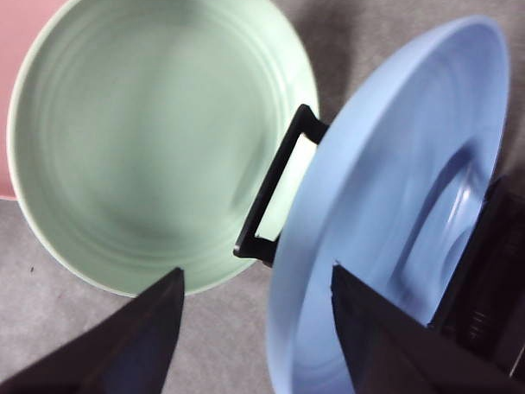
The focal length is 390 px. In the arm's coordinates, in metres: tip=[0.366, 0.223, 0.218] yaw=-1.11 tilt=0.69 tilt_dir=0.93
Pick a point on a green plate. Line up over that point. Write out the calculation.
Green plate: at (158, 136)
Going straight down, the gripper lands at: (341, 280)
Offset right in the picture ≈ -0.099 m
Offset up in the picture ≈ 0.089 m
Picture right, in the arm's axes = (cos(yaw), sin(yaw)) = (cos(-1.11), sin(-1.11)) = (0.445, -0.896)
Picture up, in the arm's axes = (-sin(yaw), cos(yaw)) = (0.896, 0.445)
Move = offset right · picture right + offset up · picture up = -0.099 · (0.445, -0.896) + 0.089 · (0.896, 0.445) = (0.036, 0.128) m
Goal = tip + move = (0.366, 0.223) + (0.036, 0.128) = (0.402, 0.351) m
Length of the move = √(0.036² + 0.128²) = 0.133 m
Lined up to begin with (within 0.02 m)? 0.133 ≥ 0.02, so no
